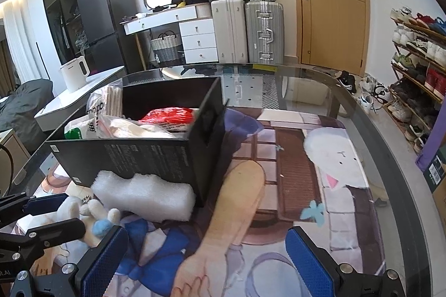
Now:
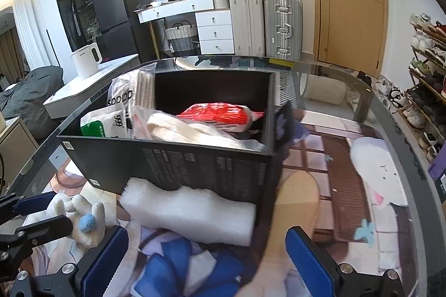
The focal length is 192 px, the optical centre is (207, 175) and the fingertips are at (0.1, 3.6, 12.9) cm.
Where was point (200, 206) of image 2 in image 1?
[147, 187]
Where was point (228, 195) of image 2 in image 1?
[169, 178]
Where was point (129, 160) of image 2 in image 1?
[97, 156]
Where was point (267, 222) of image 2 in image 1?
[212, 204]
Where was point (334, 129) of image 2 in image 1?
[290, 123]
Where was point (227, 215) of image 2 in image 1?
[168, 194]
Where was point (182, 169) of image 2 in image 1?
[132, 159]
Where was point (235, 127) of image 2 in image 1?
[183, 126]
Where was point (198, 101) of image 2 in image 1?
[156, 107]
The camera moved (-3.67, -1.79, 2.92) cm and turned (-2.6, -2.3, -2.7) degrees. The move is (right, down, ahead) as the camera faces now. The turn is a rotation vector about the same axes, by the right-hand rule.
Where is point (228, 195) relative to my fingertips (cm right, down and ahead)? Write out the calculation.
In image 1: (169, 178)
Lens distortion: small
Corrected for the turn = (169, 178) rotated by (2.6, 2.3, 2.7) degrees = (177, 168)
Parallax in x = 177 - 228 = -51 px
Pixels from centre = 177 - 207 = -30 px
Depth = (focal length * move right - pixels from centre * move ahead) / parallax = (192 * (-3.67) - (-30) * 2.92) / (-51) = (-704.64 - (-87.6)) / (-51) = -617.04 / (-51) = 12.1 cm
Right of the camera = (x - centre x) * depth / focal length = (228 - 207) * 12.1 / 192 = 1.3 cm
Down from the camera = (y - centre y) * depth / focal length = (195 - 175) * 12.1 / 192 = 1.3 cm
From the fingertips = (right, down, depth) - fingertips = (1.3, 1.3, 12.1) - (0.1, 3.6, 12.9) = (1.2, -2.3, -0.8) cm
Between the fingers? no
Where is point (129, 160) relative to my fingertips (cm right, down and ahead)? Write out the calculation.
In image 1: (97, 156)
Lens distortion: too large to triangulate
Depth: about 12.1 cm
Right of the camera: about -5.2 cm
Down from the camera: about -1.0 cm
From the fingertips = (right, down, depth) - fingertips = (-5.2, -1.0, 12.1) - (0.1, 3.6, 12.9) = (-5.3, -4.6, -0.8) cm
Between the fingers? no
